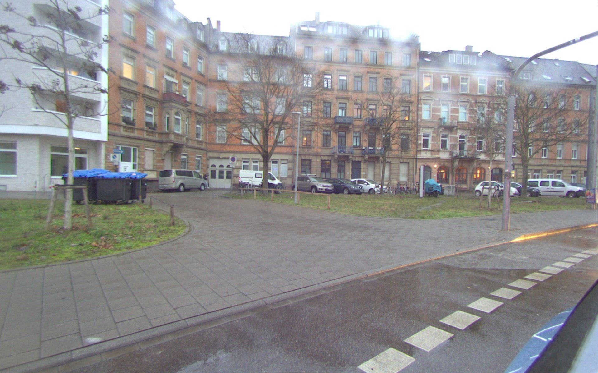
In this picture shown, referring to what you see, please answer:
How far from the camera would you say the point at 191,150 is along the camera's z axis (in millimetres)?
34219

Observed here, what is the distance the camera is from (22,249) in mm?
5785

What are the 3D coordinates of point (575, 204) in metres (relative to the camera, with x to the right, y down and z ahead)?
(18.74, 1.37, 20.66)

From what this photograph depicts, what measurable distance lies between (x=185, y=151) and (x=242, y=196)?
593 inches

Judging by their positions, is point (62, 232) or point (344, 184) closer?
point (62, 232)

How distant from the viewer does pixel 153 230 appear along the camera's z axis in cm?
796

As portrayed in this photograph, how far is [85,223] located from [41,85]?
352 cm

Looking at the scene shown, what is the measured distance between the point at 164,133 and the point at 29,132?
10.6m

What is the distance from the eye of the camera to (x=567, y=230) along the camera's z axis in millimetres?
10939

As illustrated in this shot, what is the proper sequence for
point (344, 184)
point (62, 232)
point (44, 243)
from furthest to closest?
1. point (344, 184)
2. point (62, 232)
3. point (44, 243)

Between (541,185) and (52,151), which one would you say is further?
(541,185)

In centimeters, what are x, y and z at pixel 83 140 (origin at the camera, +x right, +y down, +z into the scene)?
(-1649, -317, 2409)

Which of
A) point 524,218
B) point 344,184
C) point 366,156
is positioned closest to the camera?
point 524,218

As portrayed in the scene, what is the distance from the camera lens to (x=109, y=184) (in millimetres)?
13805

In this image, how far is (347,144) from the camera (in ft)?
127

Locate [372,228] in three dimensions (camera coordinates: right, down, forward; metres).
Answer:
(2.23, 1.28, 8.91)

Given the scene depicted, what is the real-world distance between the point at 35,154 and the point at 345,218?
74.1 ft

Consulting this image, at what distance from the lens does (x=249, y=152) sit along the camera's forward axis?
3737cm

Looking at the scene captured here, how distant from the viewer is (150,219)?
934 centimetres

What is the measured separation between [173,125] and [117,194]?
17582 mm

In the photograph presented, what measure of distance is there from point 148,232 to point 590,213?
19.8 m

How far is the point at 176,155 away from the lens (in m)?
31.8

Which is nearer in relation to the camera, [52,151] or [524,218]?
[524,218]
